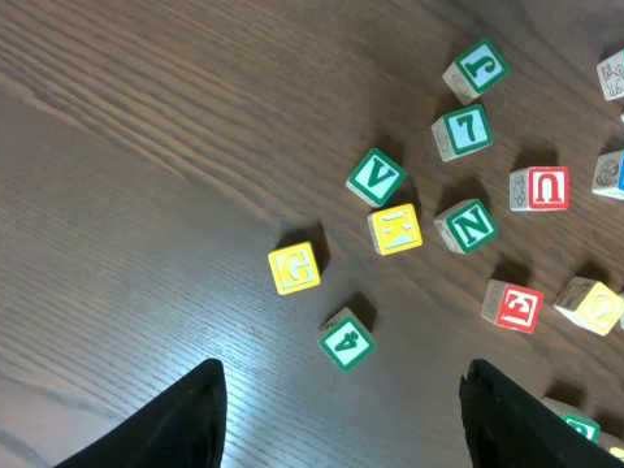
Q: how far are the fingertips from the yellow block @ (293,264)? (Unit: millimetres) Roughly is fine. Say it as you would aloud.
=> one hundred ninety-seven millimetres
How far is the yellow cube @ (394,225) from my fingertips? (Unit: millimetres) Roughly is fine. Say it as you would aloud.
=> two hundred five millimetres
